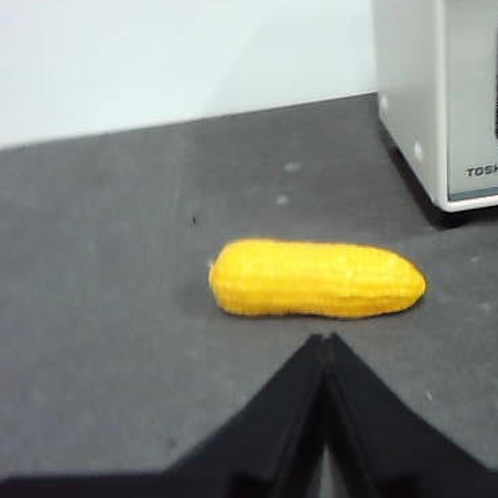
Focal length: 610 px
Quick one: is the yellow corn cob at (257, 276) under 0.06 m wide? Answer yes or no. Yes.
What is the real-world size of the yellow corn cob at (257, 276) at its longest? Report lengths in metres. I'd say 0.134 m.
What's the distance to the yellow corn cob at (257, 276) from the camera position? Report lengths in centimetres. The yellow corn cob at (257, 276) sits about 37.3 cm away.
